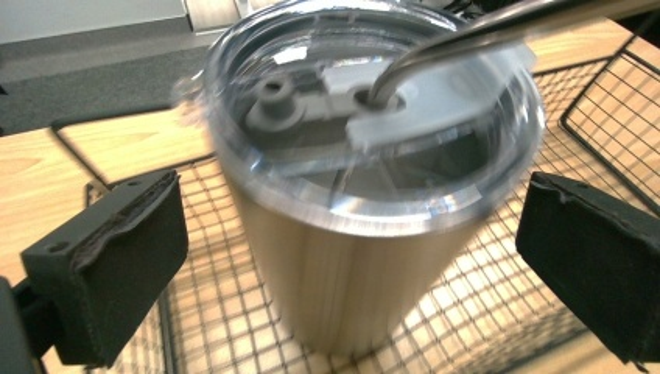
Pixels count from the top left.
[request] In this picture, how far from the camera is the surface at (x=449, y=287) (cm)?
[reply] 23.6 cm
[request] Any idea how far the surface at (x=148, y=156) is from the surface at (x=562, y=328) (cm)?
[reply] 34.3 cm
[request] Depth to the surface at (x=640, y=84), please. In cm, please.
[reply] 36.6 cm
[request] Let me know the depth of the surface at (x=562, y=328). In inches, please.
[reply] 8.5 in
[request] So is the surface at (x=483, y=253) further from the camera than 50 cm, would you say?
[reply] no
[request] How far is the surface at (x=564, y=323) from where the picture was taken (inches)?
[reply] 8.6 in
